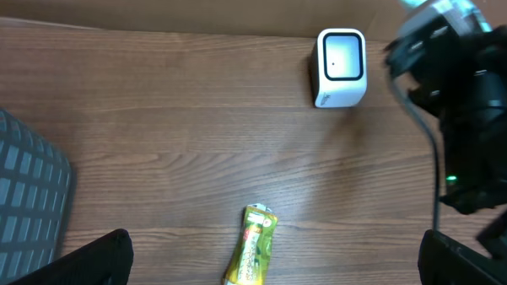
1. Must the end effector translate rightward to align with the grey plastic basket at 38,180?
No
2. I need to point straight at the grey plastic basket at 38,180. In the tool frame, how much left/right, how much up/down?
Left 286 mm / down 109 mm
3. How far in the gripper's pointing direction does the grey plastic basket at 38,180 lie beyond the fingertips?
209 mm
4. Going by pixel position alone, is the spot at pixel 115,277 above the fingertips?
No
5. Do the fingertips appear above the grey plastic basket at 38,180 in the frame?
No
